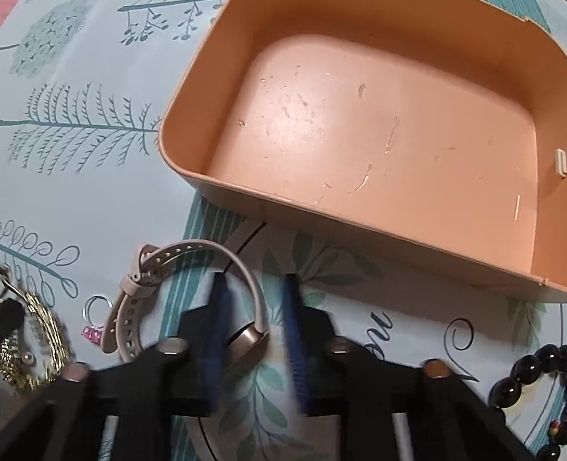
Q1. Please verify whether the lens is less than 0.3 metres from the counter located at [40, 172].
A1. Yes.

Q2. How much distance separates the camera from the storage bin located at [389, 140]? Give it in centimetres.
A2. Close to 14.1 centimetres.

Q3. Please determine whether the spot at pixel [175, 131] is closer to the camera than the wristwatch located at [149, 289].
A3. Yes.

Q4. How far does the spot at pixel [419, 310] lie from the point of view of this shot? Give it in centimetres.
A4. 12.9 centimetres or so.

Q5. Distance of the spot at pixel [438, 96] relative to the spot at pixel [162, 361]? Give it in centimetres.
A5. Just about 16.8 centimetres.

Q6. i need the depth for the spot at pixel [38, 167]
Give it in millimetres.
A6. It's about 149 millimetres away.

